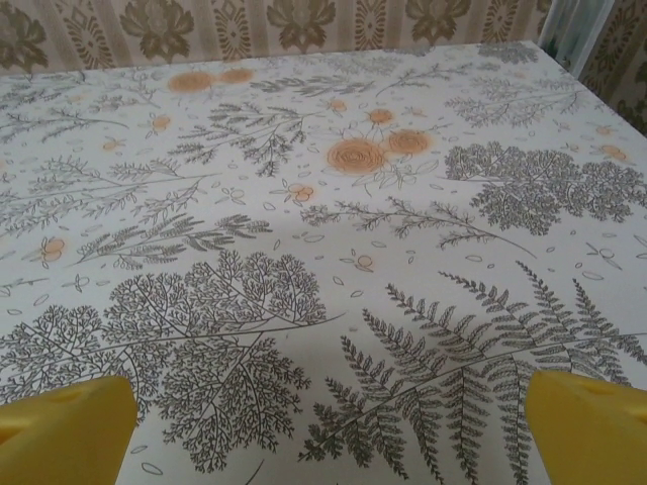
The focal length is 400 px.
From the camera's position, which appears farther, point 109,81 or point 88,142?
point 109,81

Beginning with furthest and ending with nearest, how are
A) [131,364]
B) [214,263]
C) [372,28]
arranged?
[372,28]
[214,263]
[131,364]

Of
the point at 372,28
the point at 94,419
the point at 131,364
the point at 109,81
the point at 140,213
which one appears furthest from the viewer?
the point at 372,28

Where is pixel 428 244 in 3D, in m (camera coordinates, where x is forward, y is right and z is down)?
(0.220, 0.057, 0.001)

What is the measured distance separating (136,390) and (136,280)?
61mm

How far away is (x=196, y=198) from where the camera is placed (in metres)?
0.248

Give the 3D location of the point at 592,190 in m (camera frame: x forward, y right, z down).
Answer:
(0.248, 0.169, -0.033)

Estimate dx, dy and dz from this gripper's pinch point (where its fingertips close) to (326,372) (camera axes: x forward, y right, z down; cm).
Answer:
(7.8, -0.1, 2.1)

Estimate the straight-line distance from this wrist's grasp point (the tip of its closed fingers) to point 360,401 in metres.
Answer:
0.077

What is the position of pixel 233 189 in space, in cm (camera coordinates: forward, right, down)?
(25.3, -6.0, -3.4)

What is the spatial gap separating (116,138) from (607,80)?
46.5 centimetres

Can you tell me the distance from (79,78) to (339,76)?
0.240m

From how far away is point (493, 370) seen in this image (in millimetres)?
170

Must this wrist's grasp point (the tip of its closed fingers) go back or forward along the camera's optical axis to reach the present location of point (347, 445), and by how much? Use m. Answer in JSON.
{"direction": "forward", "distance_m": 0.058}

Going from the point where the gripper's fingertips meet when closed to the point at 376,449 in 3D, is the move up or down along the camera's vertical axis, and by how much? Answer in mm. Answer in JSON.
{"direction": "down", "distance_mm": 44}

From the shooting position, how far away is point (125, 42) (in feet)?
1.296

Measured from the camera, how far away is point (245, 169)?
10.48 inches

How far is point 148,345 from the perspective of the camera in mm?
181

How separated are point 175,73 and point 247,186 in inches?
7.33

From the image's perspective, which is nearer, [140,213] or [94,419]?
[94,419]

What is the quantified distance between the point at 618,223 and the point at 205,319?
0.775 feet

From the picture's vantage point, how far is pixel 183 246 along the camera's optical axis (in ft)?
0.725

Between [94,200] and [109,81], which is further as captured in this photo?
[109,81]

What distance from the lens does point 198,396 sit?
16.5 cm

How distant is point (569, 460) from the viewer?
0.261 ft

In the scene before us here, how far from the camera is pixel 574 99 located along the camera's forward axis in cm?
32.3
